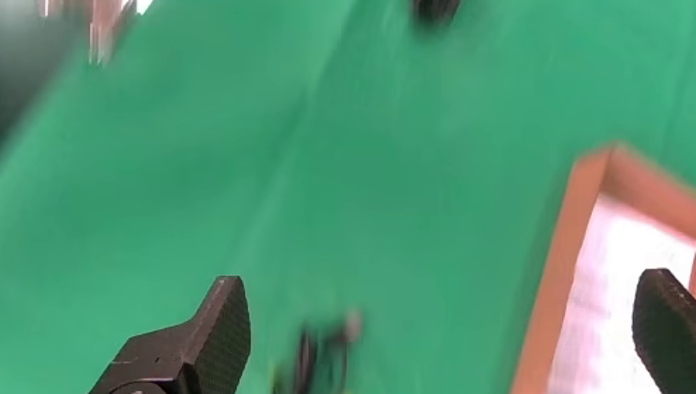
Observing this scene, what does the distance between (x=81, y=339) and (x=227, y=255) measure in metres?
0.106

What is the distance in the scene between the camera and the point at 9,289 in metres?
0.388

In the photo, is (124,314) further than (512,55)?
No

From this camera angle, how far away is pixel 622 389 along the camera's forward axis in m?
0.510

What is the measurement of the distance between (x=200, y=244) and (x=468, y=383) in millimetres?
231

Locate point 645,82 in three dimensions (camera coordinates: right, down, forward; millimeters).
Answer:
(307, -119, 621)

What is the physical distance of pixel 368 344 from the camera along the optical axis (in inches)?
17.87

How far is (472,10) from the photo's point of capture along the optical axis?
0.566 m

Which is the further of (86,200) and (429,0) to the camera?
(429,0)

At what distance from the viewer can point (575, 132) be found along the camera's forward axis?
57.3cm

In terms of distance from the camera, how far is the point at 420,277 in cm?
48.2

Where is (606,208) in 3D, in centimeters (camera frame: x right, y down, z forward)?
(24.3, 1.1, 55.9)

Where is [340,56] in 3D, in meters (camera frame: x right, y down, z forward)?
(-0.005, -0.111, 0.507)

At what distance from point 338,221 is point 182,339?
0.352 meters

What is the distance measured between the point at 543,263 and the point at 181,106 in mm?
321

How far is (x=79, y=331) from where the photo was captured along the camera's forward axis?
39.4 centimetres

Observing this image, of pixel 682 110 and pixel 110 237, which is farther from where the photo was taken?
pixel 682 110

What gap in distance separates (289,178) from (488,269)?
181 millimetres

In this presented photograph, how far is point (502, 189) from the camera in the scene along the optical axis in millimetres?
530

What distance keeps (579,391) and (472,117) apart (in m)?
0.254

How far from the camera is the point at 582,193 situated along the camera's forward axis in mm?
540
